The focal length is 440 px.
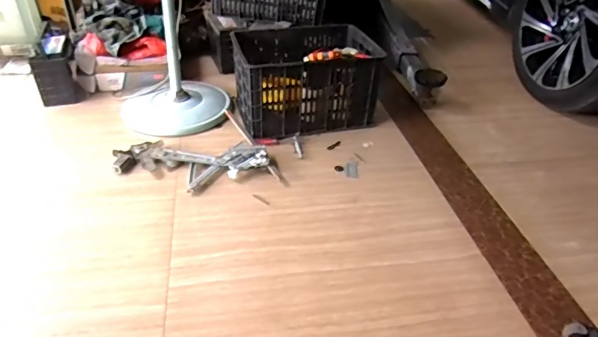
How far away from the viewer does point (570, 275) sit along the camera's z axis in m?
1.200

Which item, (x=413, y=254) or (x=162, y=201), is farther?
(x=162, y=201)

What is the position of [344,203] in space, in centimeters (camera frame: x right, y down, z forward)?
(13.9, 10.6, 134.7)

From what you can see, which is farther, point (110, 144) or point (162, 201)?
point (110, 144)

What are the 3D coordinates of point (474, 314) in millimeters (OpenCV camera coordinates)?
(406, 338, 1021)

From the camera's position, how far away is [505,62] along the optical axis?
2.324m

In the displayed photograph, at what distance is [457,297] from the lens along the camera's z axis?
1050 millimetres

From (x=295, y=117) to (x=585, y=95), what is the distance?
3.599 feet

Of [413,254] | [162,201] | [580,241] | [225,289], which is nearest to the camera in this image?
[225,289]

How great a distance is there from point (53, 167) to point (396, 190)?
1.126m

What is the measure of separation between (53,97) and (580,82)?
2.028 meters

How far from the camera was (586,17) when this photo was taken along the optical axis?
5.351 feet

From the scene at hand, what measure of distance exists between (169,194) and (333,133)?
63.3 centimetres

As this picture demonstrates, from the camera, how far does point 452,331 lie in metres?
0.957

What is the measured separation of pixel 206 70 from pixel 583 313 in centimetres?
171.2

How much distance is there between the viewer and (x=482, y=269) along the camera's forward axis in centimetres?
112.6

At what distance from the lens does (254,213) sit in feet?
4.166

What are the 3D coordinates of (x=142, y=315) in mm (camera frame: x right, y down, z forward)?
(-350, 329, 990)

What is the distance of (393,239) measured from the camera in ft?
3.963

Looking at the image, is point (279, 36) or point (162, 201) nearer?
point (162, 201)

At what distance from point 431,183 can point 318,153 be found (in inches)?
15.29

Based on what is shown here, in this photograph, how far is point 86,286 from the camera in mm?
1090

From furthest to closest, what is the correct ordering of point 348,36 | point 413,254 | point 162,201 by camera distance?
point 348,36, point 162,201, point 413,254
